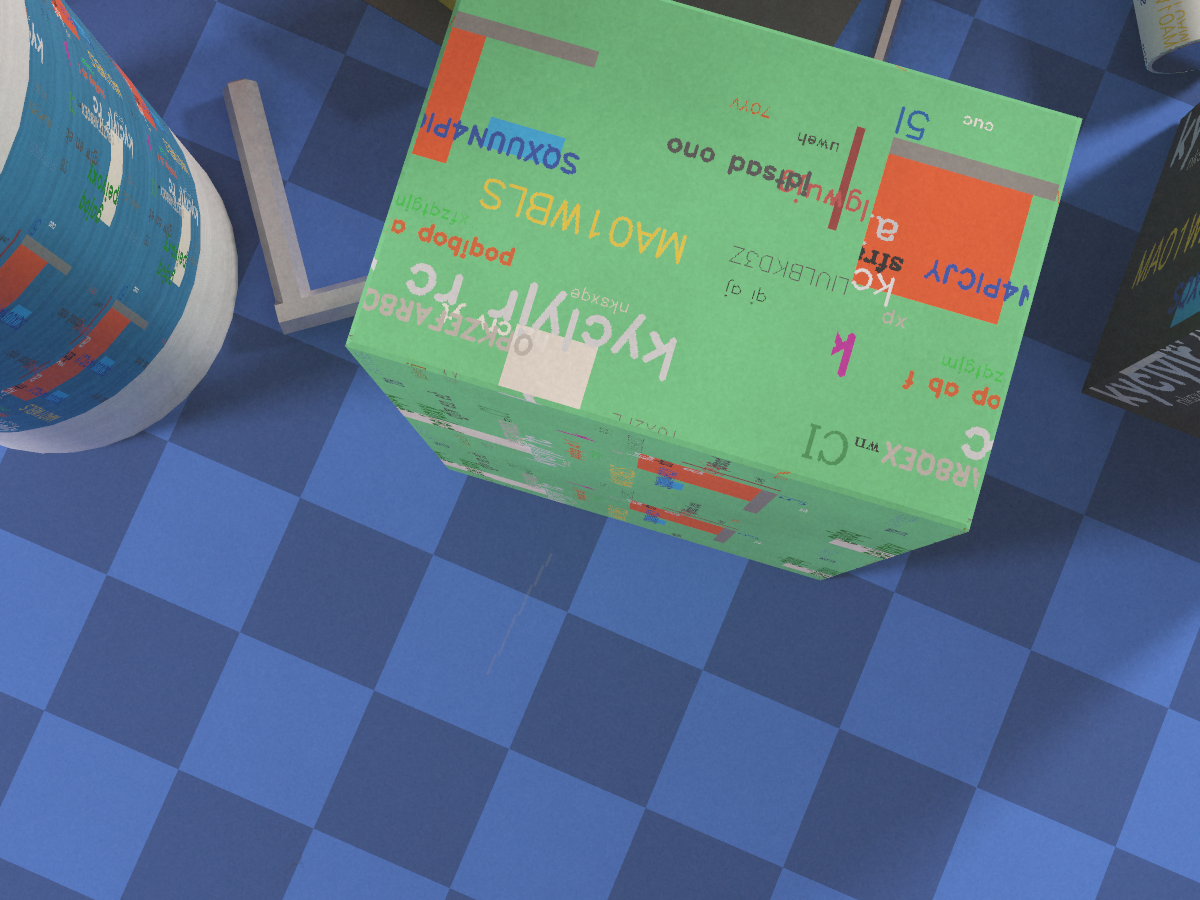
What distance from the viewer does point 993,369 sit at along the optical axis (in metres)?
0.248

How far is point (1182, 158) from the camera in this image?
40.8 cm

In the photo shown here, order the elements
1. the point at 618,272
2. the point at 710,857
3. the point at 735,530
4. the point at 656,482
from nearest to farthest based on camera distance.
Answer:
the point at 618,272, the point at 656,482, the point at 735,530, the point at 710,857

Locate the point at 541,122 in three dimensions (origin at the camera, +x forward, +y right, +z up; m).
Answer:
(0.252, -0.009, 0.048)

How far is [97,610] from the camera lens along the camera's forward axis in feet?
1.356

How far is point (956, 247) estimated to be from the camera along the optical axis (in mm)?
250

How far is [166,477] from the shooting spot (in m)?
0.417

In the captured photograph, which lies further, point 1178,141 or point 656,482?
point 1178,141

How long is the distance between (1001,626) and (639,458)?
6.60 inches

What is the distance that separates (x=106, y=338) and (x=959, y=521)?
0.186 m

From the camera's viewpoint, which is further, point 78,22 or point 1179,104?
point 1179,104

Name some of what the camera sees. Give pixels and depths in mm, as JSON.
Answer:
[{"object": "hex key", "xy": [279, 221], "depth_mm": 417}]

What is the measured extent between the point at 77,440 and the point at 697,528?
14.8 cm

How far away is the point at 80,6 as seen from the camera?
431 millimetres

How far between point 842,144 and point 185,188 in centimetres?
17.5

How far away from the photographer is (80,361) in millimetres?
347

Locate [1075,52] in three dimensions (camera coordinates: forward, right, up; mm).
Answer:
(429, 119, 100)

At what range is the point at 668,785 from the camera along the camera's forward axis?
408mm
